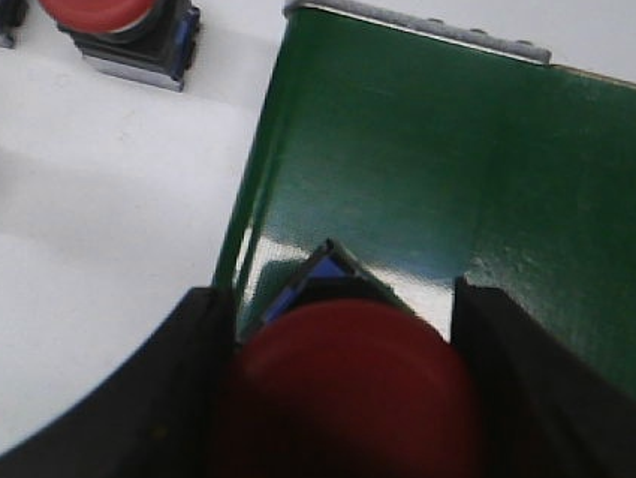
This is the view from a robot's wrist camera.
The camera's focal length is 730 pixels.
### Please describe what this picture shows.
The picture shows a close view from a gripper with a blurred red object between its dark fingers, above a white surface on which a green, metal-edged structure and another red-topped item are visible.

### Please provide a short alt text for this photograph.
A blurred red object between dark gripper fingers, with a green surface and a white tabletop beyond.

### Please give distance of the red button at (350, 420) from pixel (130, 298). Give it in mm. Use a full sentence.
The distance from the red button at (350, 420) to pixel (130, 298) is 191 millimetres.

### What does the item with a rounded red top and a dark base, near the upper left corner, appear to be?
A red push button

